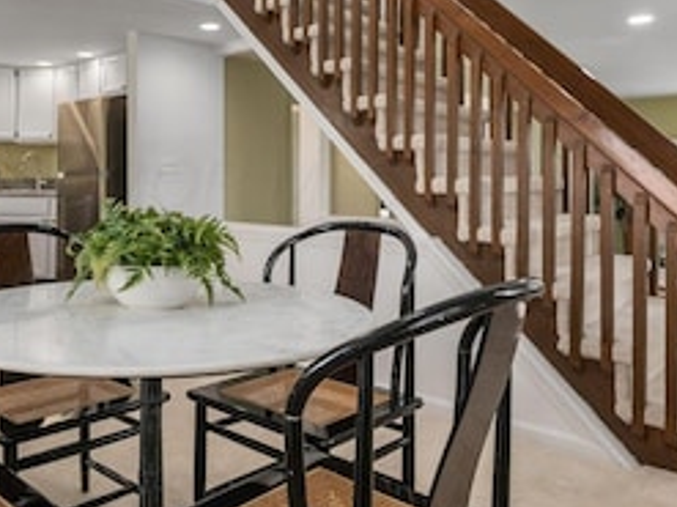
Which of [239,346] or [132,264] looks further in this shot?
[132,264]

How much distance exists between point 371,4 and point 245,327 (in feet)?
7.08

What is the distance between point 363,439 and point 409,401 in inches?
40.2

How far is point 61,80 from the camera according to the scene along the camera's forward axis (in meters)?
5.90

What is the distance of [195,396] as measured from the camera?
181cm

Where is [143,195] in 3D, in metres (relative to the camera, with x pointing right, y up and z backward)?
(-1.36, 0.40, -4.35)

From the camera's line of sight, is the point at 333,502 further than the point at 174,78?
No

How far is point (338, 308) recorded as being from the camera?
1633 mm

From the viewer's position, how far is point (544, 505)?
2.34m

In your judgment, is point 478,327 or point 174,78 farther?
point 174,78

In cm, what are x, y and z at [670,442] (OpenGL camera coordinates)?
(111, -63, -263)

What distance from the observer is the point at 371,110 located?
10.3 feet

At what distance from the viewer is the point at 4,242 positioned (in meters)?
1.97

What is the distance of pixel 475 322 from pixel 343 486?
514 mm

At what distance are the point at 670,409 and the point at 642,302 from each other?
373 mm

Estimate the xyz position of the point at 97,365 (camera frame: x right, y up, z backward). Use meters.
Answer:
(-0.40, -0.18, -1.05)

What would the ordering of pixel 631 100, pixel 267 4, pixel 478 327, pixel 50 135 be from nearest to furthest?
pixel 478 327 → pixel 267 4 → pixel 50 135 → pixel 631 100

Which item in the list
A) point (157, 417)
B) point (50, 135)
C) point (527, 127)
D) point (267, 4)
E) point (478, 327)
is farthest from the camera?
point (50, 135)

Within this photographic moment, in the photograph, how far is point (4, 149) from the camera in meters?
6.34

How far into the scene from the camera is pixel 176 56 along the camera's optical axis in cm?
457

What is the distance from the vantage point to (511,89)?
8.87 ft

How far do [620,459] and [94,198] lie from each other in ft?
13.1

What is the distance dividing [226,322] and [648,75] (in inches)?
248
